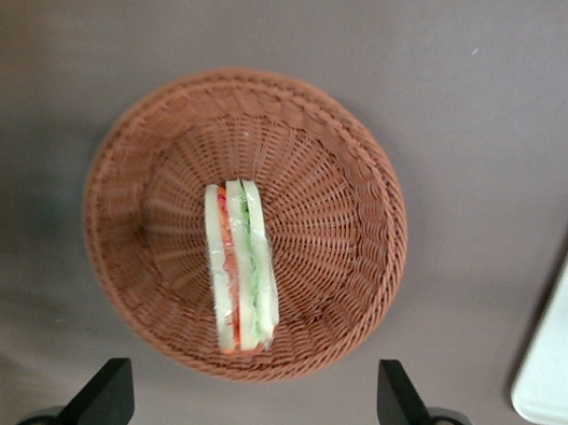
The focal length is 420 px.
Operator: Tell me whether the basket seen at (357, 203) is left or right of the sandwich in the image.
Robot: Right.
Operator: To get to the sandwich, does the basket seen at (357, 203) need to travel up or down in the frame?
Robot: Down.
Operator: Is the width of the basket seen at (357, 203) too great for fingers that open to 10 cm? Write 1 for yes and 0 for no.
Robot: 1
